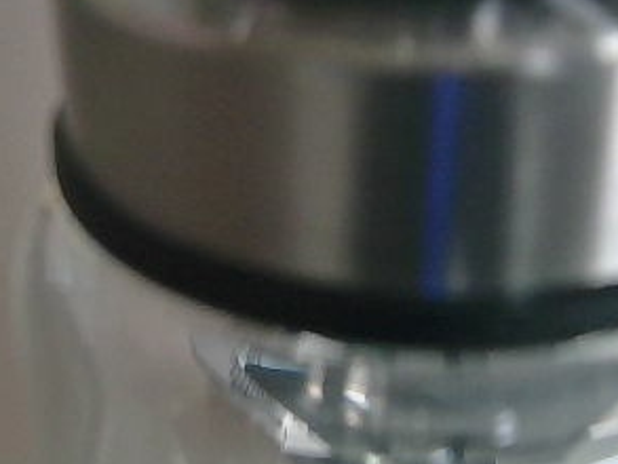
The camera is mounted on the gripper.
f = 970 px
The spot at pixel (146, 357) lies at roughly 34.4 centimetres from the camera.
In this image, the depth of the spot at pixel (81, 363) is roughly 36.5 centimetres.
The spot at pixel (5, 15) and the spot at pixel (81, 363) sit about 17.7 centimetres from each other.
